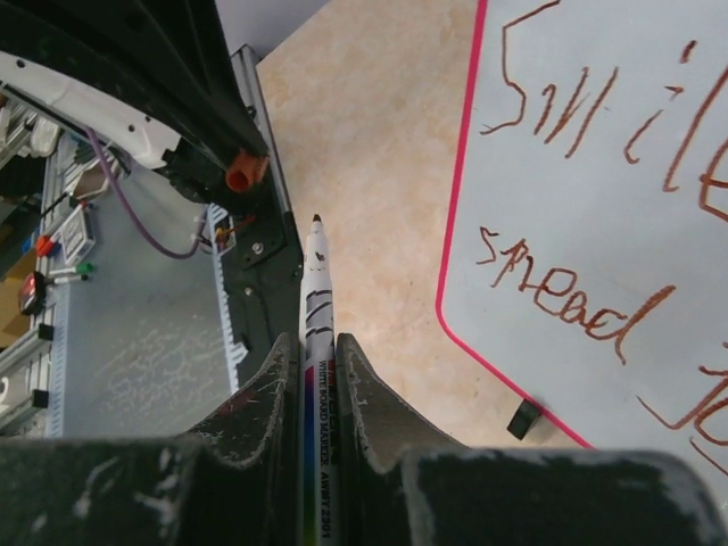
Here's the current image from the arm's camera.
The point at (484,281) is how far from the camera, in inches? 13.9
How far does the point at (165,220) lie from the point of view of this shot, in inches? 29.1
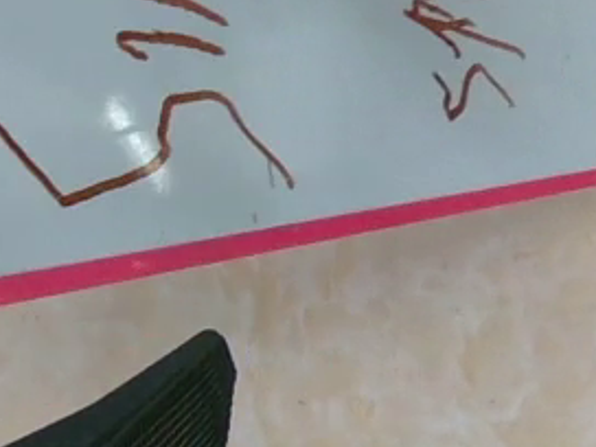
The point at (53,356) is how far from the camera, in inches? 17.2
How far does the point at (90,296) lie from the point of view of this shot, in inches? 17.1
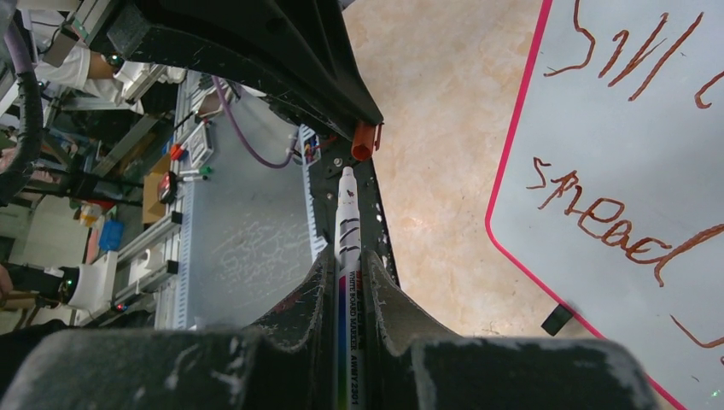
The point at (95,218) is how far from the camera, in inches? 135.2
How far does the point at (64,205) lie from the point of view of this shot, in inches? 149.1
